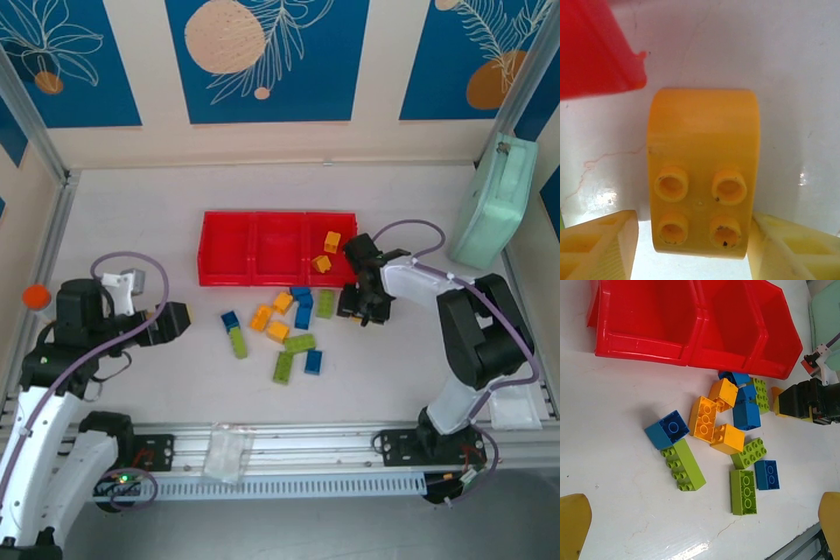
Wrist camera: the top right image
| the yellow-orange brick at pixel (x=702, y=152) major axis length | 0.056 m |
| grip width for the yellow-orange brick at pixel (x=702, y=152) | 0.032 m |
